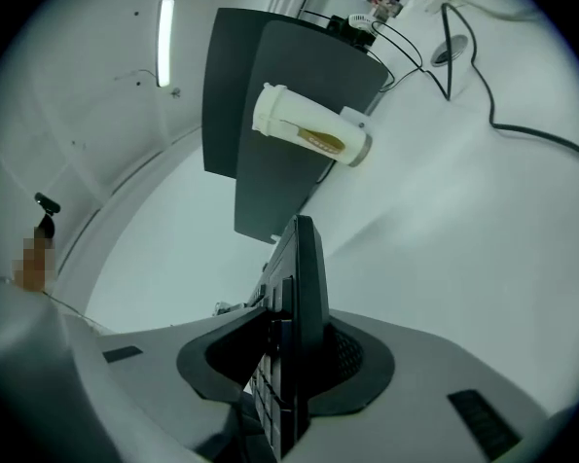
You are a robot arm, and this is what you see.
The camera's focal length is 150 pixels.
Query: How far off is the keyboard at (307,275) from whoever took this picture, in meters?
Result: 0.087 m
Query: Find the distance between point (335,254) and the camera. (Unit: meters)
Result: 0.210 m
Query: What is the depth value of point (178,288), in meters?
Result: 1.174 m
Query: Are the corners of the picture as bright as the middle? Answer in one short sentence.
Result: No, the corners are darkened, while the middle is bright.
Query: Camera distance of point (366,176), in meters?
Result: 0.196 m
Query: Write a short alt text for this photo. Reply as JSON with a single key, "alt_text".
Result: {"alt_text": "Tilted wide-angle view of a gripper at a dark keyboard on a white desk, with a pale cup, dark panels and black cables beyond."}
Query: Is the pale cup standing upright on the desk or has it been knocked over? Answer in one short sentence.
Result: It is standing upright on the desk, though the tilted camera makes it look sideways.
